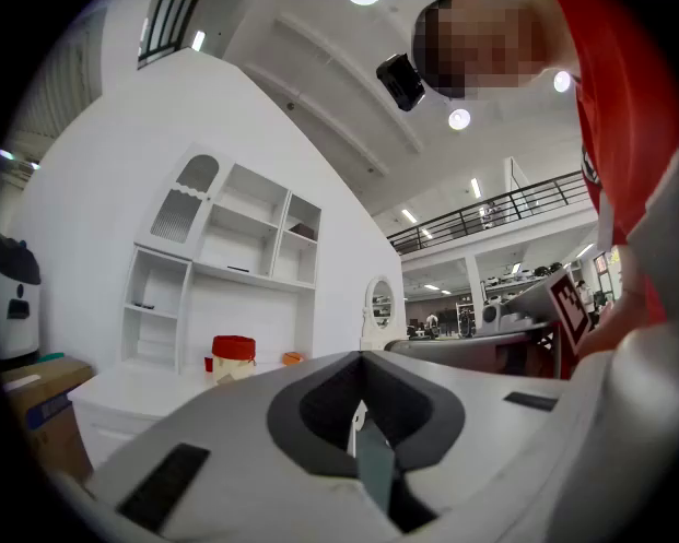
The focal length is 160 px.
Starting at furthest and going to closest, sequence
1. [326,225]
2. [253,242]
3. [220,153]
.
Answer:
[326,225], [253,242], [220,153]

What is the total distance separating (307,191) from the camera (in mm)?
1450

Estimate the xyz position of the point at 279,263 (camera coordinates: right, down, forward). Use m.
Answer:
(-0.424, -0.055, 1.130)

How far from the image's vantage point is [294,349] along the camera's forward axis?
1.051 meters

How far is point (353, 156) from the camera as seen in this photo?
3.482 meters

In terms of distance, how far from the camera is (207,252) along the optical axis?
0.815 m

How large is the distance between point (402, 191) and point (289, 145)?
9.572 feet

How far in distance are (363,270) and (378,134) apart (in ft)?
10.731

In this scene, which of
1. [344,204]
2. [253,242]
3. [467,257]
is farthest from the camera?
[467,257]

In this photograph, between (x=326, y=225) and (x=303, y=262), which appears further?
(x=326, y=225)

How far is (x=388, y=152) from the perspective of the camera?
328.6 centimetres

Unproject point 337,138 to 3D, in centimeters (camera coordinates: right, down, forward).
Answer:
(-7.9, -298.9, 311.8)

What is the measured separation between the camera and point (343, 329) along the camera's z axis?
141.5 cm

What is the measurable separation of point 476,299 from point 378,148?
12.694ft

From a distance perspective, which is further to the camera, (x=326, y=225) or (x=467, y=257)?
(x=467, y=257)

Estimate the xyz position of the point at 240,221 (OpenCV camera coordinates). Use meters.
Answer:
(-0.564, -0.285, 0.843)

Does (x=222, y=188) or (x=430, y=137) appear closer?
(x=222, y=188)

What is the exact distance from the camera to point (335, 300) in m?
1.417

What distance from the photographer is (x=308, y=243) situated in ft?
3.566

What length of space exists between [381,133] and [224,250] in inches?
152.68

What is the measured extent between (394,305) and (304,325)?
4.473 feet

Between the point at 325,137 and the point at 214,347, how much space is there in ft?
13.575

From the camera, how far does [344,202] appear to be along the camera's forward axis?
1.826 meters
